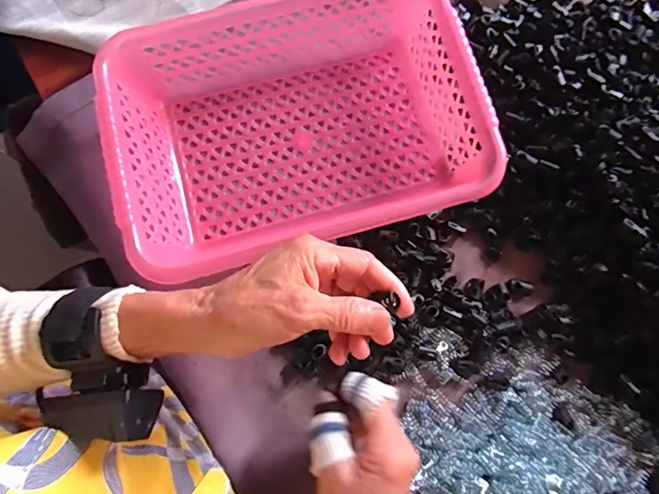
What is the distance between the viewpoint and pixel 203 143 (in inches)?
16.84

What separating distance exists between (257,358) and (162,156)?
0.671ft

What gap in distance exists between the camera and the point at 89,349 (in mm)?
274

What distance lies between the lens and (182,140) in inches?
16.82

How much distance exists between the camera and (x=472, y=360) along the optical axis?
0.393 metres

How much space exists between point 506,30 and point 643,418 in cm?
37.5

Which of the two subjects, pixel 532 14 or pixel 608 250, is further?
pixel 532 14

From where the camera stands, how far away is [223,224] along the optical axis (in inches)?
16.52

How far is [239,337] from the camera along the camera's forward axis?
10.23 inches

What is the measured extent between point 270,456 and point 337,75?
0.356 meters

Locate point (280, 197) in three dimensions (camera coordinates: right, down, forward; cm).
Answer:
(-4.7, -4.9, 42.1)

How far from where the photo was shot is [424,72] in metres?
0.408

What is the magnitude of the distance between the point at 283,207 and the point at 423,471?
10.14 inches

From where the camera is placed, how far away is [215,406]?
0.395 metres

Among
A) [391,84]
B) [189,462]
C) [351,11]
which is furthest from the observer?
[391,84]

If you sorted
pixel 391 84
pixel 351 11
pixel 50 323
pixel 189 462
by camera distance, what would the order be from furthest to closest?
pixel 391 84 → pixel 351 11 → pixel 189 462 → pixel 50 323

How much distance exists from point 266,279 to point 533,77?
1.075 feet

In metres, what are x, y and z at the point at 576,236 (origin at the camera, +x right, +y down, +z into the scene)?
(0.218, -0.011, 0.380)

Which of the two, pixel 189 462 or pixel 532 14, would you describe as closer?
pixel 189 462

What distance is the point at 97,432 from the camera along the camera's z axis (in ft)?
0.935

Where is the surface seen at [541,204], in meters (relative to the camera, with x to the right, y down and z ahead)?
(0.192, -0.039, 0.386)

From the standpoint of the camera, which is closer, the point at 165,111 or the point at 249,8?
the point at 249,8

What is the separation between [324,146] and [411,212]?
125mm
